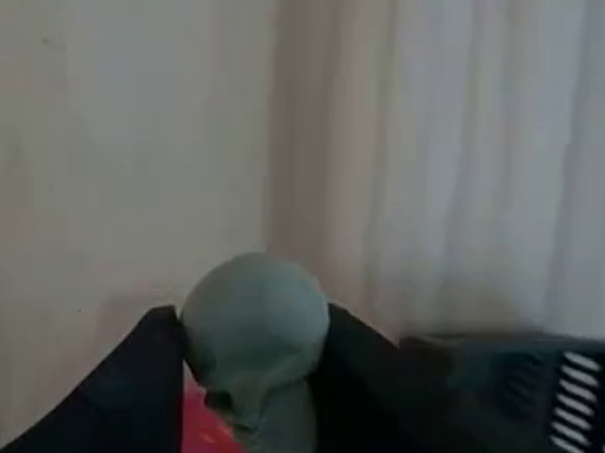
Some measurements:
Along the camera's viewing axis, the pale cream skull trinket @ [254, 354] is 9.6 centimetres out.
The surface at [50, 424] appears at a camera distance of 6.6 centimetres.
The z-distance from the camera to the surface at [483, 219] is 32.0 centimetres.
